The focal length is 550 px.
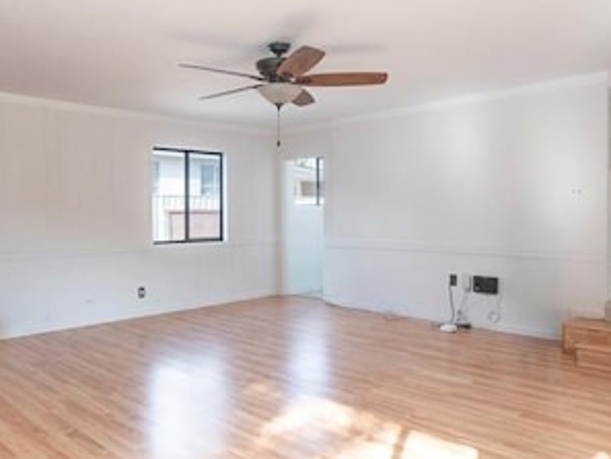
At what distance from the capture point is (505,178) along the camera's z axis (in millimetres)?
5999

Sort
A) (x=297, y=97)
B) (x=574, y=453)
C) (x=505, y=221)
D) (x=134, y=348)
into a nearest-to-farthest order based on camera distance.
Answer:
(x=574, y=453)
(x=297, y=97)
(x=134, y=348)
(x=505, y=221)

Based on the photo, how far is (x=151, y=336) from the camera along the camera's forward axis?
5.54 meters

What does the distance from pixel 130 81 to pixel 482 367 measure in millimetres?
3915

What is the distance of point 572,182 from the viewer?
5593 mm

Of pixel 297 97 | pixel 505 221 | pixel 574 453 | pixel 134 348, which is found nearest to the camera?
pixel 574 453

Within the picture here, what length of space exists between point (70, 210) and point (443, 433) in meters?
4.42

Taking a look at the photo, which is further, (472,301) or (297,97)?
(472,301)

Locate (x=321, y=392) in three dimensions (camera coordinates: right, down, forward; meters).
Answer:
(0.09, 1.17, 3.99)

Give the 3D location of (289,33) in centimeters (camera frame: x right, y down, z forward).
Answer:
(-14, -130, 367)

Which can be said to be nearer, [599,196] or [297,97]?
[297,97]

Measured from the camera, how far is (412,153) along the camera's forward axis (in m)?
6.69

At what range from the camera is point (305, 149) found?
785cm

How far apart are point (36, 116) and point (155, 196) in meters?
1.77

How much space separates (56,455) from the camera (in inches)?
111

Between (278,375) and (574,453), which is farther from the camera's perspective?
(278,375)

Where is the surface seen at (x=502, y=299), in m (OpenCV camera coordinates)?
(2.03, 0.74, 6.09)

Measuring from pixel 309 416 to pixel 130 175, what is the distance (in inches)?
157

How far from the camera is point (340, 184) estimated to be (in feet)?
24.1

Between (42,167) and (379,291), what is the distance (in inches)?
168

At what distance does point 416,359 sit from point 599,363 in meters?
1.43

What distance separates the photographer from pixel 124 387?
3.94m

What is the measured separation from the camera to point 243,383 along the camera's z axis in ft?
13.5
